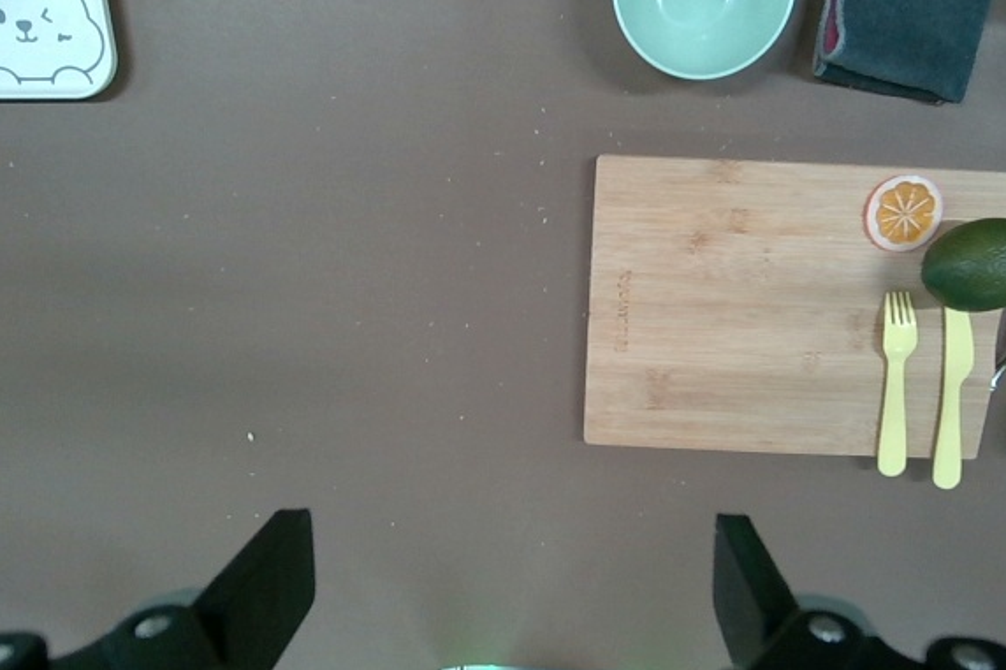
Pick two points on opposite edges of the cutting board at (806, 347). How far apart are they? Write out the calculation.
Actual span ~ 23.6 cm
Opposite edges: (801, 452), (815, 164)
Span in pixels = sqrt((815 - 801)**2 + (452 - 164)**2) = 288 px
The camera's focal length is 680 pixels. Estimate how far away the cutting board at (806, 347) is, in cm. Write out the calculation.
Distance from the camera = focal length * actual span / span in pixels = 680 * 23.6 / 288 = 55.7 cm
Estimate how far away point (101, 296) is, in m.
0.564
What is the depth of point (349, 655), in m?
0.649
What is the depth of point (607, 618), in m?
0.629
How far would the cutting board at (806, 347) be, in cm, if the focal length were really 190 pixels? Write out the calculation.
Distance from the camera = focal length * actual span / span in pixels = 190 * 23.6 / 288 = 15.6 cm
